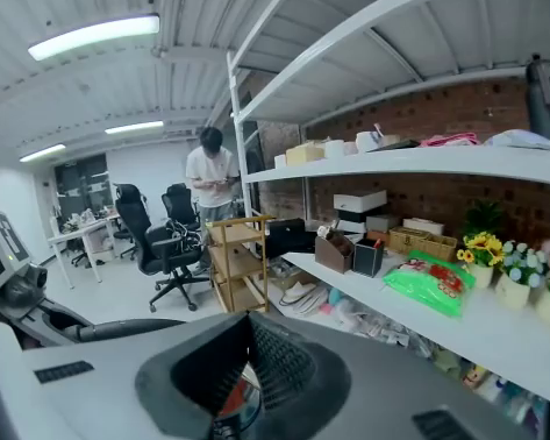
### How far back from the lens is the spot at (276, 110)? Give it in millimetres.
Maybe 1033mm.

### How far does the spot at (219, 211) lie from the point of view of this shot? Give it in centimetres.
Its depth is about 172.1cm.

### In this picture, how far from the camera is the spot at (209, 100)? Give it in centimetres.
Approximately 326.4cm.

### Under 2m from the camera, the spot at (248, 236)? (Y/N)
Y

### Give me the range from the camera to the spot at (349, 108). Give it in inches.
40.6in from the camera.

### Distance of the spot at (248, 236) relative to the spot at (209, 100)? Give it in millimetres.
That's roughly 3715mm.

